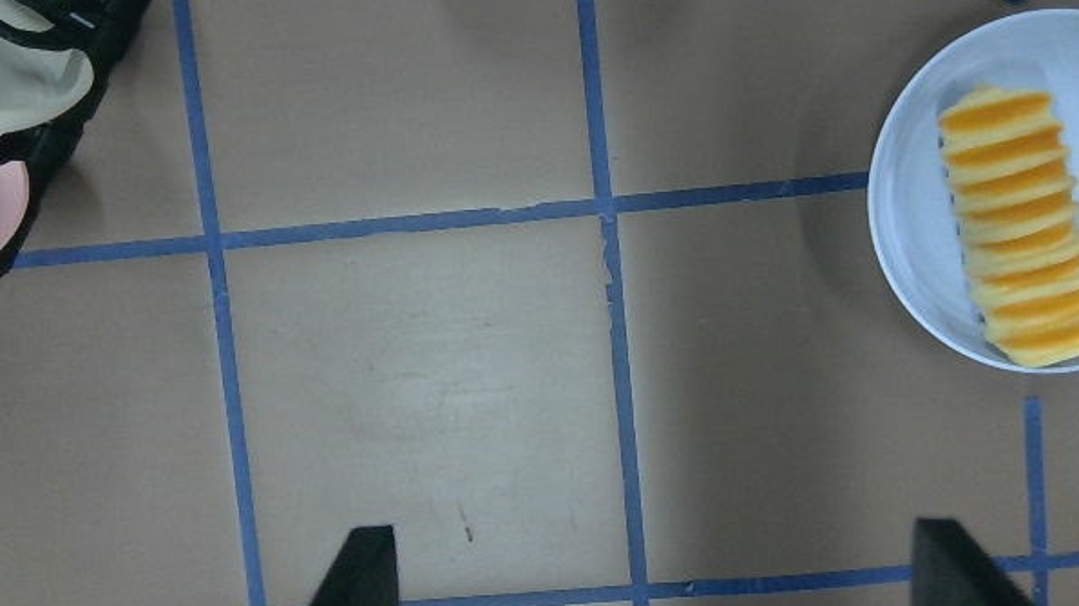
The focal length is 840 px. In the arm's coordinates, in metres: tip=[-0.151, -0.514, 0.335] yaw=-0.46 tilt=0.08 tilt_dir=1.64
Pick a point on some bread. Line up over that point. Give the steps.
Bread: at (1032, 270)
Where the gripper would land: (633, 310)
Offset right in the picture ≈ 0.209 m
Offset up in the picture ≈ 0.023 m
Picture right, in the arm's axes = (cos(yaw), sin(yaw)) = (cos(-0.46), sin(-0.46)) = (0.896, -0.444)
Picture up, in the arm's axes = (-sin(yaw), cos(yaw)) = (0.444, 0.896)
Move = offset right * picture right + offset up * picture up = 0.209 * (0.896, -0.444) + 0.023 * (0.444, 0.896) = (0.197, -0.072) m
New position = tip + move = (-0.151, -0.514) + (0.197, -0.072) = (0.046, -0.586) m
Length of the move = sqrt(0.197^2 + (-0.072)^2) = 0.210 m
Lined up already (within 0.02 m)? 0.210 >= 0.02, so no
